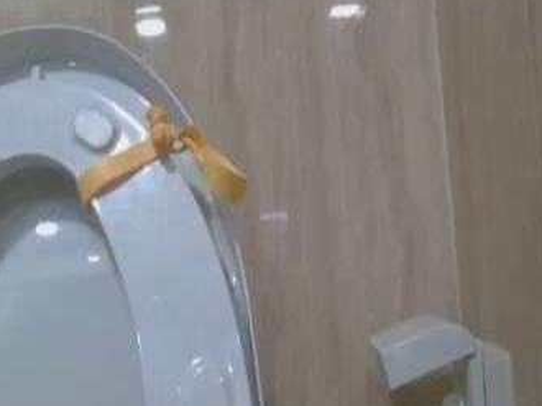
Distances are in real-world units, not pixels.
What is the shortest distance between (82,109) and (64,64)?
6.3 cm

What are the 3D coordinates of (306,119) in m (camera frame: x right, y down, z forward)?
(0.049, -0.081, 0.714)

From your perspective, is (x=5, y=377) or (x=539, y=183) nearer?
(x=5, y=377)

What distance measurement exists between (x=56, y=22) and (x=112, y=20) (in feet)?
0.239

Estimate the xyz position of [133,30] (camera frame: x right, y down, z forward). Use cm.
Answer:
(-17.7, -16.7, 74.5)

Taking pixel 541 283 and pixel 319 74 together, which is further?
pixel 319 74

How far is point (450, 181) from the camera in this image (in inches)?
27.32

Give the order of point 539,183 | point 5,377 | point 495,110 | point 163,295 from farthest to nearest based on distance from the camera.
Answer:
1. point 495,110
2. point 539,183
3. point 5,377
4. point 163,295

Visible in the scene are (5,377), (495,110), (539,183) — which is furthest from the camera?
(495,110)

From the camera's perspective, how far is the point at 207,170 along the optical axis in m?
0.434

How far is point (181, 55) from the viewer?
736mm

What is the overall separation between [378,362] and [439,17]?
36.6 centimetres

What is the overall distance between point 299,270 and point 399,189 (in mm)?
153

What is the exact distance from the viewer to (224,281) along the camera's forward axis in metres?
0.389

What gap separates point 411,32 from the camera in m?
0.728

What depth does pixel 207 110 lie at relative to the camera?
2.370ft

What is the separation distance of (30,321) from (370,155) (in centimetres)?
42.7

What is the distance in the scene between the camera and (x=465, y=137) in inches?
27.55

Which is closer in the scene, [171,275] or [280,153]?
[171,275]

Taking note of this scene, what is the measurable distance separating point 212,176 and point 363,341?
12.57 inches

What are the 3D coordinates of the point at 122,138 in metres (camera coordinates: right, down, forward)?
(-0.122, -0.039, 0.466)

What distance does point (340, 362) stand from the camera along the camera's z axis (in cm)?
65.9

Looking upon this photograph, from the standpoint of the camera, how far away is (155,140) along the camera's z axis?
451 mm
